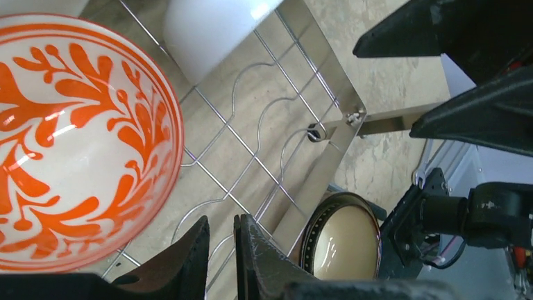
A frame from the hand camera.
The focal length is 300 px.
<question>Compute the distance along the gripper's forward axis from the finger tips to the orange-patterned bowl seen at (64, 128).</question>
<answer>4.1 centimetres</answer>
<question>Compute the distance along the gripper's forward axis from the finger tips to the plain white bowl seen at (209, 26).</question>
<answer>8.5 centimetres</answer>
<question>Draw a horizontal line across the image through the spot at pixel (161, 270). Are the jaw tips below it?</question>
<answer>no</answer>
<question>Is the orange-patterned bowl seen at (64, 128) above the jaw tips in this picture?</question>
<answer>yes</answer>
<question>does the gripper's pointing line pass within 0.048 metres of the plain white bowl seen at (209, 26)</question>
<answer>no</answer>
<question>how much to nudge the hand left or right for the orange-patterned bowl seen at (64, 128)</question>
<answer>8.7 centimetres left</answer>
